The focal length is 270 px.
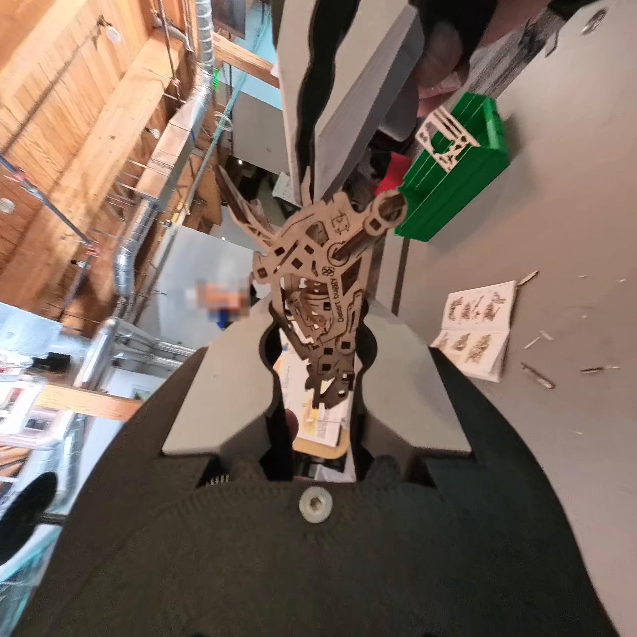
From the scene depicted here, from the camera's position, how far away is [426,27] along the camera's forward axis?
3.51 inches

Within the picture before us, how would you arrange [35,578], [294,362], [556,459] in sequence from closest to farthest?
[556,459], [294,362], [35,578]

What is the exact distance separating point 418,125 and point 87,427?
5.403m

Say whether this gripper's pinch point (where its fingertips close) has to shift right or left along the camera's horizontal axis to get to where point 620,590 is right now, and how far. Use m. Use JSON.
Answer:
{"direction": "right", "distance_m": 0.289}

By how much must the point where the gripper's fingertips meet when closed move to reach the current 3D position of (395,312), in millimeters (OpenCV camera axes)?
(242, -5, 692)

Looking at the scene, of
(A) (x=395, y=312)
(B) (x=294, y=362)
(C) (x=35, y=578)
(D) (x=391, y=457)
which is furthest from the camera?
(C) (x=35, y=578)

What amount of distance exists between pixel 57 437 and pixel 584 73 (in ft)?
12.645

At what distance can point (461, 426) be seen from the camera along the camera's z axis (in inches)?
2.63

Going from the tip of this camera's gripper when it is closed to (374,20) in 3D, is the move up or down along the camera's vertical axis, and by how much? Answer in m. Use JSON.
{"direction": "up", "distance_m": 0.082}

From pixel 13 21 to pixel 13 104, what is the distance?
25.57 inches

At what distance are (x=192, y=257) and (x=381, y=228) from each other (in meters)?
5.425

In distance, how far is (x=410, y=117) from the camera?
0.124 meters

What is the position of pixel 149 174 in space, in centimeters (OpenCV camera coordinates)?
(-209.1, -178.3, 330.6)

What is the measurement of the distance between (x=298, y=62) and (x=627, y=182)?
0.485 m

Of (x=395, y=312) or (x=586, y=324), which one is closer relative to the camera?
(x=586, y=324)

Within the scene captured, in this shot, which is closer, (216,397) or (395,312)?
(216,397)

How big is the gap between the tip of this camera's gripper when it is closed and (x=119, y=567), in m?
0.126

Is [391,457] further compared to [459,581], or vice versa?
[391,457]

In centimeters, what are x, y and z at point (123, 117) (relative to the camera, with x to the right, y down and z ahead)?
(-230.8, -237.1, 315.9)

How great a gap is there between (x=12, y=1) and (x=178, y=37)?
2.379 meters

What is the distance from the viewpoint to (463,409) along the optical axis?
7.1 cm

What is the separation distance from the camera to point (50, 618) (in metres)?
0.040

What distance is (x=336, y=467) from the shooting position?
2.027m

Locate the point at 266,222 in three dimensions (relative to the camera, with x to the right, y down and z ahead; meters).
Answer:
(-0.023, -0.042, 0.116)

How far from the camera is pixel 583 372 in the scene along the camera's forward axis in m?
0.334

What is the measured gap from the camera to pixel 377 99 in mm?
94

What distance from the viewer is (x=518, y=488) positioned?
0.055 meters
